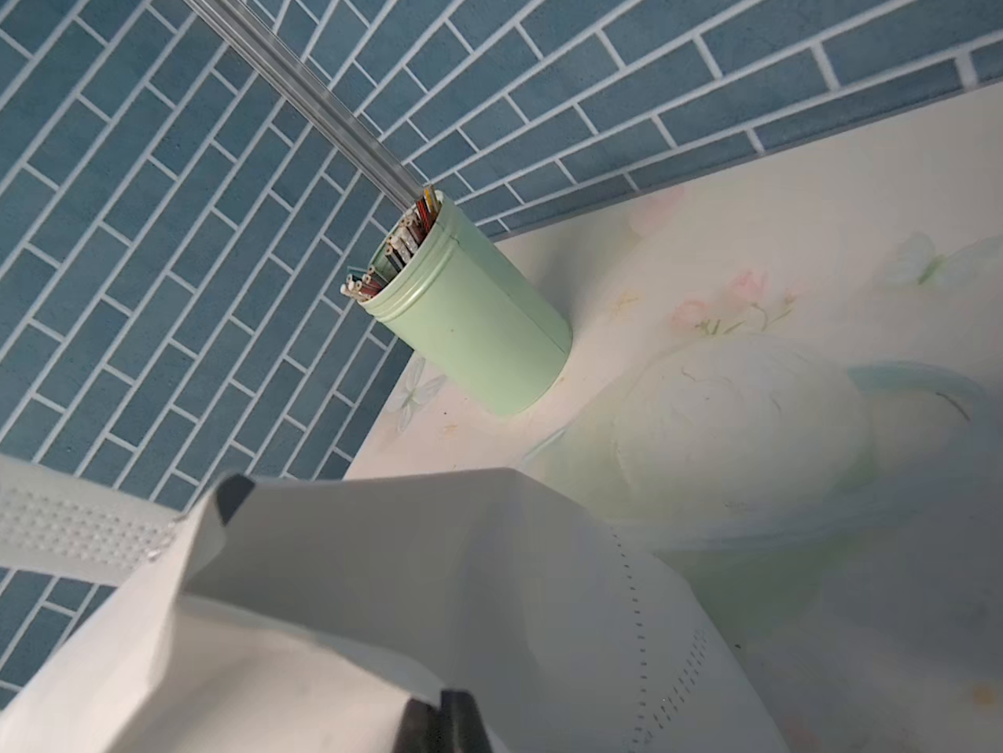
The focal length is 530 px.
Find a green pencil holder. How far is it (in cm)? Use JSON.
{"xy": [458, 304], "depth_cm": 41.1}
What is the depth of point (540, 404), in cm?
45.6
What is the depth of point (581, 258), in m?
0.524
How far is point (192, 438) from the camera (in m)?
0.674
